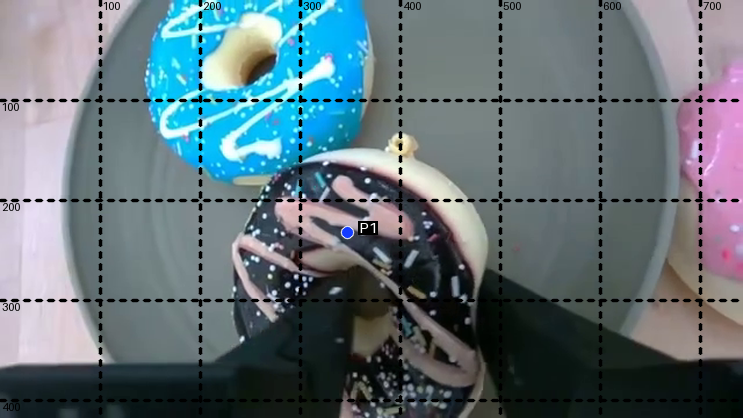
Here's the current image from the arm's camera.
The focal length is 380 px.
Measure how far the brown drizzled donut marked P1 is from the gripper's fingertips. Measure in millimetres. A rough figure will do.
~31 millimeters
